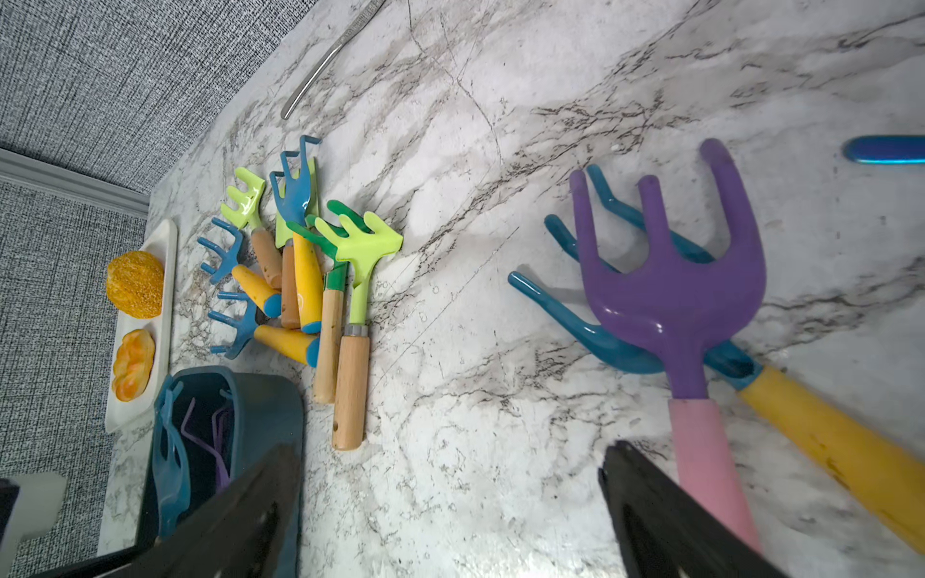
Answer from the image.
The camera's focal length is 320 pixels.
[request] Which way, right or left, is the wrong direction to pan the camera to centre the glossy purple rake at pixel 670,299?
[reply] left
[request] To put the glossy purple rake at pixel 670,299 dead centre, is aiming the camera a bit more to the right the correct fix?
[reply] yes
